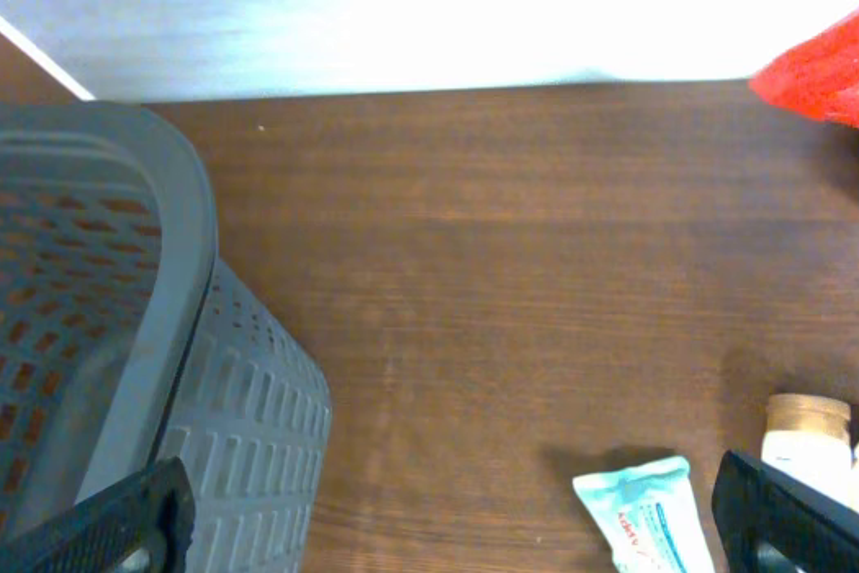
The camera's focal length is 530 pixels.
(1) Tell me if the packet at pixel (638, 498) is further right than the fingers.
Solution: Yes.
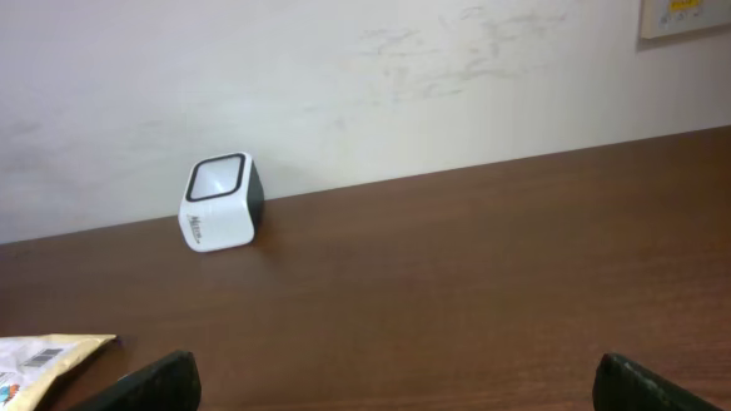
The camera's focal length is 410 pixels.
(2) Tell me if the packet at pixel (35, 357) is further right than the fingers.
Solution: No.
